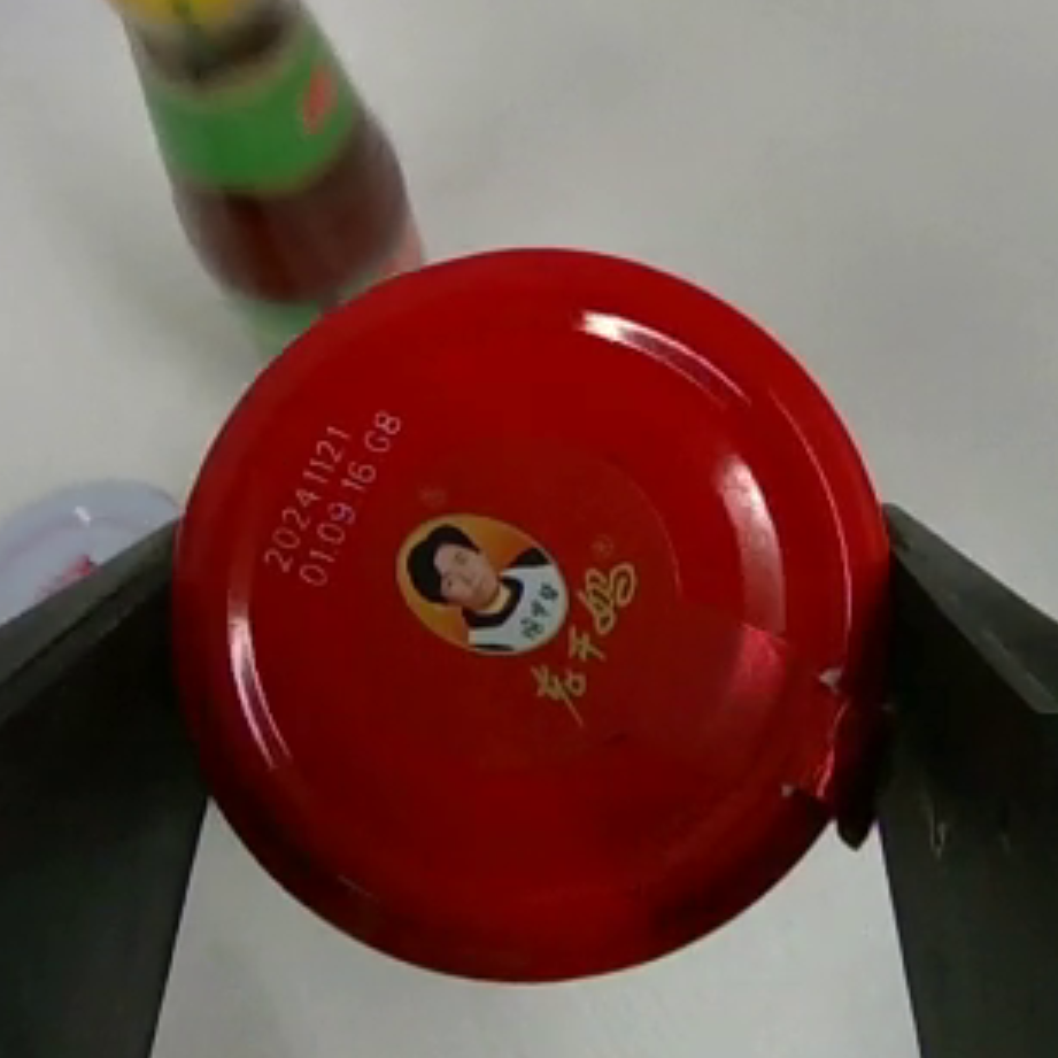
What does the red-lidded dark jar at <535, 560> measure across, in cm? roughly 5.7 centimeters
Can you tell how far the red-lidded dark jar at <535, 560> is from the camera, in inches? roughly 4.5 inches
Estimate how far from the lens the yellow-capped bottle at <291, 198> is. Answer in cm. roughly 28.6 centimeters
